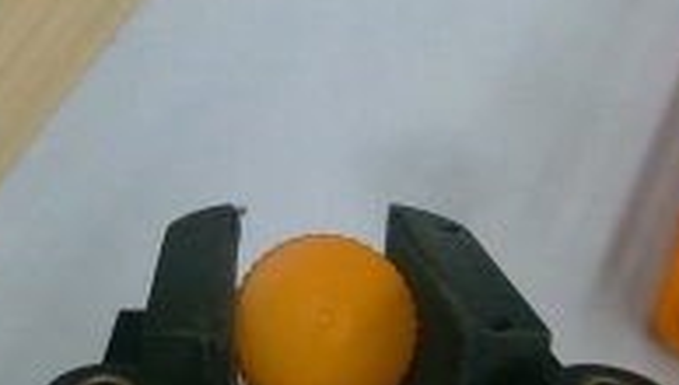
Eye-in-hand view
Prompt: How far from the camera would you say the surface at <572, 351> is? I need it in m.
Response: 0.316 metres

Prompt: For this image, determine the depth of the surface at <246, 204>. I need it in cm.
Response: 32.5 centimetres

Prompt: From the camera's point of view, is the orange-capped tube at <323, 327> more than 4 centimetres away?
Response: Yes

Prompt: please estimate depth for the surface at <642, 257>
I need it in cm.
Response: 33.7 centimetres

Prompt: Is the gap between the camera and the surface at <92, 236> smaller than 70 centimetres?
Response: Yes

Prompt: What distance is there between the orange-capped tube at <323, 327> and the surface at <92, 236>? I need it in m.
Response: 0.250 metres

